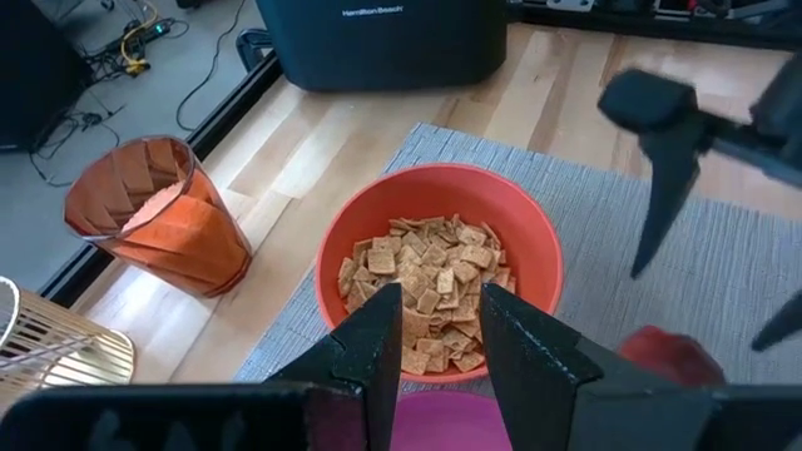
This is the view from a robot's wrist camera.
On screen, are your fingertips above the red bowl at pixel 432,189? no
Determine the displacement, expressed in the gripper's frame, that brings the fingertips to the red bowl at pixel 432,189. right: 0.4 inches, down: 0.8 inches, forward: 7.8 inches
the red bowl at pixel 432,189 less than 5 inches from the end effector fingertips no
